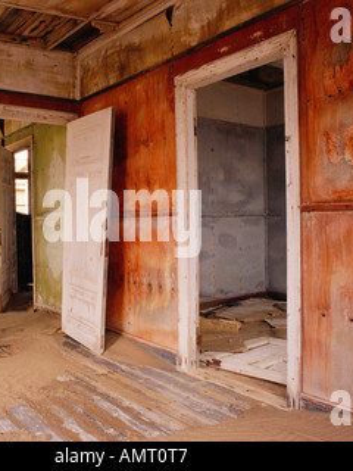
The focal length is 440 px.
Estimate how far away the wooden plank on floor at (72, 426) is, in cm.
279.1
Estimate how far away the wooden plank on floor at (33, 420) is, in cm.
283.8
